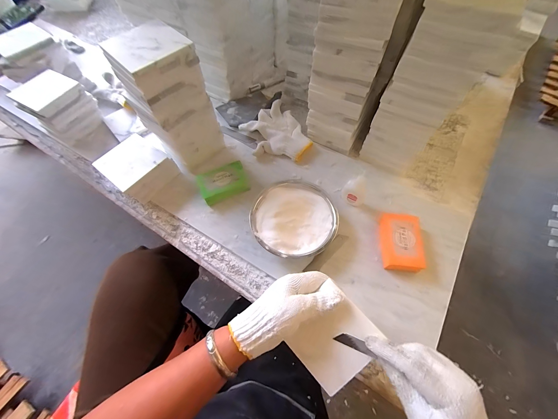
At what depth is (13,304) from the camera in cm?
120.0

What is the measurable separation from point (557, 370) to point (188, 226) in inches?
65.16

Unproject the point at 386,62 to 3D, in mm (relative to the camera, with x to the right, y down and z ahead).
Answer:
(196, -267, 439)

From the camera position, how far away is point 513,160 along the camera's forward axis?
145.3cm

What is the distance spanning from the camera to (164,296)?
461 millimetres

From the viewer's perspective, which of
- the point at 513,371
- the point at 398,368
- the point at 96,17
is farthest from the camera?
the point at 513,371

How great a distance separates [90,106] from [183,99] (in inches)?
12.83

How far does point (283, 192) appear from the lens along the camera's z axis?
0.445 meters

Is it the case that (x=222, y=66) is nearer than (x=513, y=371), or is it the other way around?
(x=222, y=66)

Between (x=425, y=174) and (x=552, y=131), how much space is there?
2.051 metres

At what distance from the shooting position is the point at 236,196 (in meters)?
0.478

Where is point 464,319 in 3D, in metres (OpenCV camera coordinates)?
(0.847, 0.502, 1.101)

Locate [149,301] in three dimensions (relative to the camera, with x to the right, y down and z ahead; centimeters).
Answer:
(-23.7, 16.8, 44.0)

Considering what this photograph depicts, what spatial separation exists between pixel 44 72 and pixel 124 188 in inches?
14.86

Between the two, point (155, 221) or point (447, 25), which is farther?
point (155, 221)

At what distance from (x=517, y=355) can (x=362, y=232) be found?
1255 mm

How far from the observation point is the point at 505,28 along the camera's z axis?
0.267 metres

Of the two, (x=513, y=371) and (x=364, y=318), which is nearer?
(x=364, y=318)

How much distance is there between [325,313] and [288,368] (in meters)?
0.219

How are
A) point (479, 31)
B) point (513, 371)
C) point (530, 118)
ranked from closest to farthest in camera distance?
point (479, 31), point (513, 371), point (530, 118)

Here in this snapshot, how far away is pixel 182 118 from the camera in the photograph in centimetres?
41.9

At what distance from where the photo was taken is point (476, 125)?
58.1 cm

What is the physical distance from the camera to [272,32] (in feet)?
2.074
